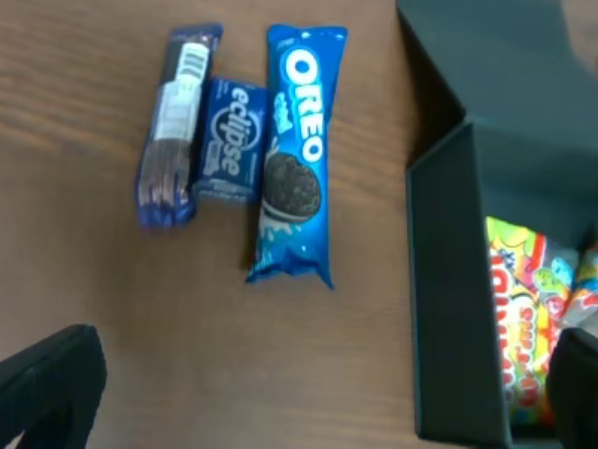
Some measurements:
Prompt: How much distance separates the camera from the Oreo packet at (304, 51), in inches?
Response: The camera is 13.0 inches from the Oreo packet at (304, 51).

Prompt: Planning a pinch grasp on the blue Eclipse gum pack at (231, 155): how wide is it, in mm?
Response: It's about 37 millimetres across.

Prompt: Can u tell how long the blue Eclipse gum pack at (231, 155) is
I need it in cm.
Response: I make the blue Eclipse gum pack at (231, 155) about 7.9 centimetres.

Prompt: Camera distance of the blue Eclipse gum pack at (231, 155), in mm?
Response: About 297 millimetres.

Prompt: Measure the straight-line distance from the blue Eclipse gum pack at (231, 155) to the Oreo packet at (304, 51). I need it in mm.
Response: About 91 millimetres apart.

